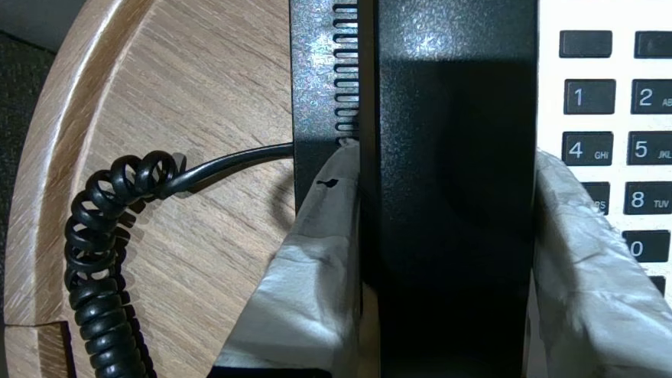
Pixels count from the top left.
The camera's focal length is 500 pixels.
How far away does the surface at (130, 361) sit from the point where this was shot? Give it in centimeters.
19.0
how far between the surface at (342, 47) and the phone handset at (453, 134)
Give it in centimeters.
6.7
Let me know whether the phone handset at (453, 134) is farther from the camera than 4.8cm.
Yes.
Which one is closer up, the surface at (32, 234) or the surface at (342, 47)?
surface at (342, 47)
The surface at (400, 230) is how far from the camera? Give it in centimeters.
11.0
What depth would a depth sensor at the camera report for the surface at (215, 24)? Give it in centimeters.
18.5
How far is the surface at (400, 230) to the surface at (123, 177)? Give it in centimeters.
11.2
